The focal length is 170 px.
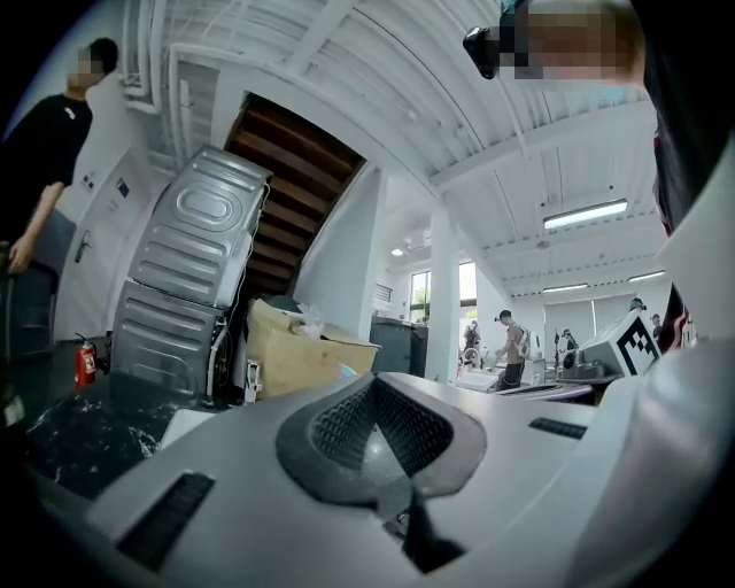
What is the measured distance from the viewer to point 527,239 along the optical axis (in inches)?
92.44

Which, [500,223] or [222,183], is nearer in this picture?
[222,183]

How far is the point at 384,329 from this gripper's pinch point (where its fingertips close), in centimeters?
132.3

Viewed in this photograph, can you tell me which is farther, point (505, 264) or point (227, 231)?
point (505, 264)

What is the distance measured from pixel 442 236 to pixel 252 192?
1796 mm

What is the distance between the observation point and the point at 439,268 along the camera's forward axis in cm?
175.8

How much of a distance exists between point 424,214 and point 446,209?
683mm

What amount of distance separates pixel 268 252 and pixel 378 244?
4.916 ft

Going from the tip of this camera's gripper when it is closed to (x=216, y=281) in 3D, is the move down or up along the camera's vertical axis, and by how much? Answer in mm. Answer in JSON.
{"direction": "up", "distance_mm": 98}

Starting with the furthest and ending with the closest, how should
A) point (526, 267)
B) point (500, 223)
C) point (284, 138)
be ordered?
point (526, 267) > point (500, 223) > point (284, 138)

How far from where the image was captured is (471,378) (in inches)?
68.55

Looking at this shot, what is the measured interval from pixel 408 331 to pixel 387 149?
1.66 meters

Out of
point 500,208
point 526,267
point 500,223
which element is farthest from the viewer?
point 526,267

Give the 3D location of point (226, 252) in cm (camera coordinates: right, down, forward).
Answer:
(-69.4, -19.2, 69.4)

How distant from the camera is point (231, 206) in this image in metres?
0.70

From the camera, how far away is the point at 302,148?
128.6cm

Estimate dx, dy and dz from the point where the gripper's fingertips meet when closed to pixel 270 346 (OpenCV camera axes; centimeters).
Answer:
(-37.5, 15.0, 46.7)

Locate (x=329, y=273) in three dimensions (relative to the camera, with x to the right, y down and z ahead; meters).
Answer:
(-0.403, -0.176, 1.695)

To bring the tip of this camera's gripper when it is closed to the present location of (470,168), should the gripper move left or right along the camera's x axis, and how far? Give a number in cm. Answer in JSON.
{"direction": "right", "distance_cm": 98.6}

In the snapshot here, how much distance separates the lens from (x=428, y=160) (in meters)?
1.53

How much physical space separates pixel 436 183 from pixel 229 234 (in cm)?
196.2

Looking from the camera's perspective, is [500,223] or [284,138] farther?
[500,223]

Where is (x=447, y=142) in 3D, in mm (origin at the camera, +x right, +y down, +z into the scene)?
(746, -1430, 1280)

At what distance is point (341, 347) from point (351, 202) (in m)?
1.63

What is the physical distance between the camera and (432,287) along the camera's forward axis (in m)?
1.76

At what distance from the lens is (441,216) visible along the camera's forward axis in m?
1.88

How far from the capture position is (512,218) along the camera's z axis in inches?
79.08
